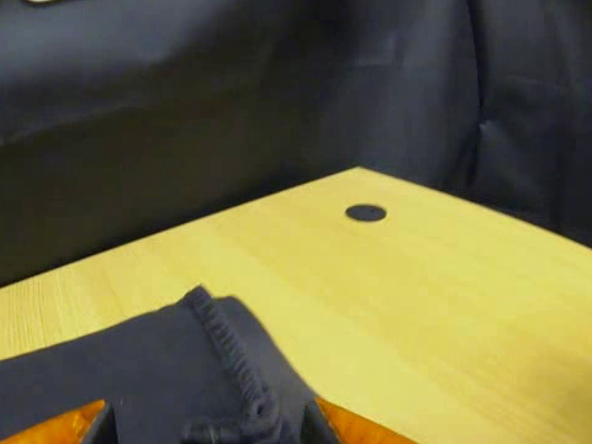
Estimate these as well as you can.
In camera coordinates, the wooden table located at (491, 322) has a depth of 0.265 meters.
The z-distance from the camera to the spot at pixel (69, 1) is 0.293 meters.
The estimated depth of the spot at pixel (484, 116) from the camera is 0.643 meters.
